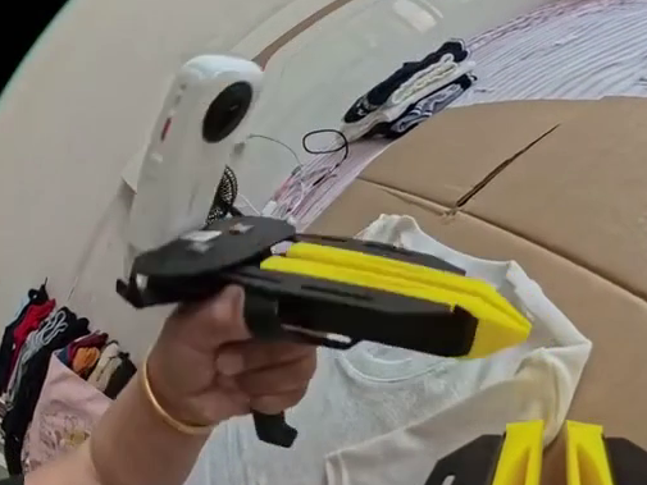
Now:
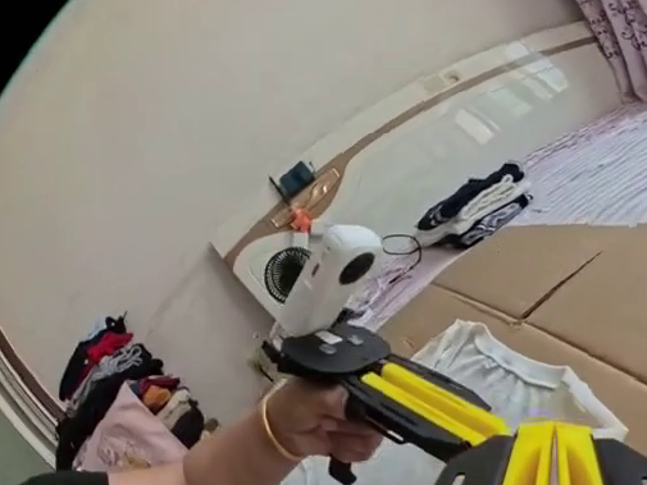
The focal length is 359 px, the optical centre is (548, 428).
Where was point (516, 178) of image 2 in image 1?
[458, 57]
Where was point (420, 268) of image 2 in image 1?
[347, 164]
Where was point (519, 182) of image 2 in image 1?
[461, 61]
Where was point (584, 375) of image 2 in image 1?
[535, 272]
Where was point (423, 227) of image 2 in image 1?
[350, 118]
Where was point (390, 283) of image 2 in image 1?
[313, 185]
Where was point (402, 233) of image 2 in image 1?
[328, 128]
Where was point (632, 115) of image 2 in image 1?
out of view
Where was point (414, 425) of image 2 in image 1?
moved
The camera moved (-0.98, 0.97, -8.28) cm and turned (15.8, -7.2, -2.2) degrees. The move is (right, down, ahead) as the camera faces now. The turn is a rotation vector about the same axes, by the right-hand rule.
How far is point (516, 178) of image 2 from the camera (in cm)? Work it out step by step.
Same point in image 1: (458, 57)
Lens distortion: too large to triangulate
Estimated depth ~ 102.0 cm
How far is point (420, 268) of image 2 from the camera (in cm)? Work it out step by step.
Same point in image 1: (347, 164)
Lens distortion: too large to triangulate
Estimated depth ~ 112.0 cm
